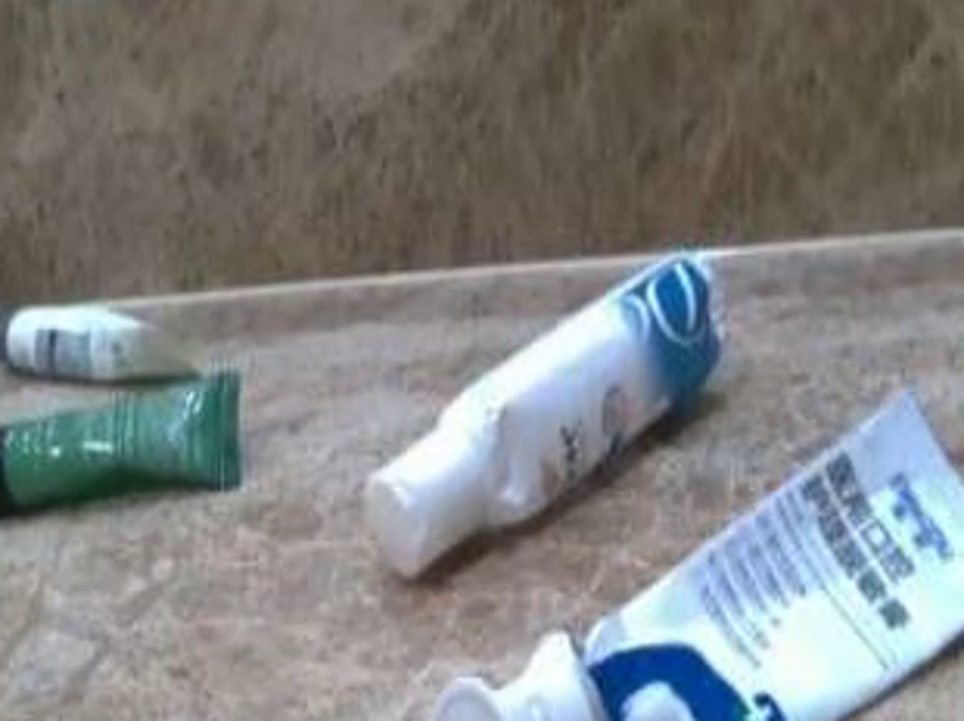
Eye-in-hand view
Measured end to end, the white mini tube near (539, 424) is approximately 13.5 centimetres.
The distance separating the white mini tube near (539, 424) and the green tube near (166, 439) is roughly 14.5 centimetres.
Comparing the green tube near (166, 439) and the white mini tube near (539, 424), the smaller distance from the camera belongs to the white mini tube.
